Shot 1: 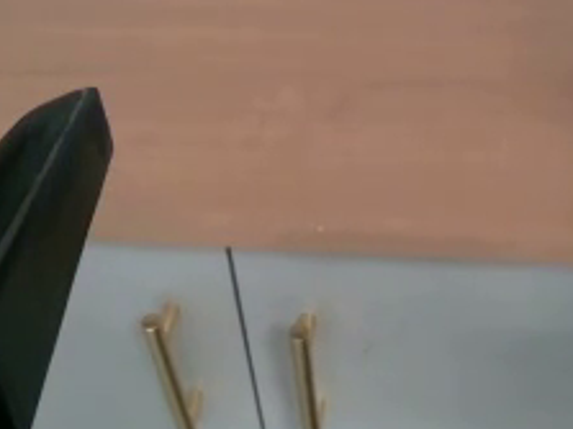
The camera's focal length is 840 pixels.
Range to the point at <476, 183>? 16.3 in
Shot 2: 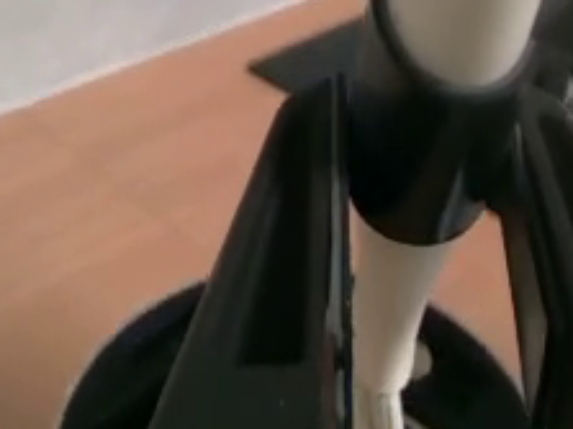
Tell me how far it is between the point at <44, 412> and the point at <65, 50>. 15.1 in
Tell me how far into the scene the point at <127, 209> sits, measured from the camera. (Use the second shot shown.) 25.4 in
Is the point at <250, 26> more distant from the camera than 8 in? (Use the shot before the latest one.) Yes
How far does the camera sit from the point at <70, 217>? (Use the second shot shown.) 24.7 in
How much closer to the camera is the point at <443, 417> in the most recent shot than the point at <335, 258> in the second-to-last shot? 6.8 in
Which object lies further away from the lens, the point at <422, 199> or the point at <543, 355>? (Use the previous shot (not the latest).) The point at <543, 355>
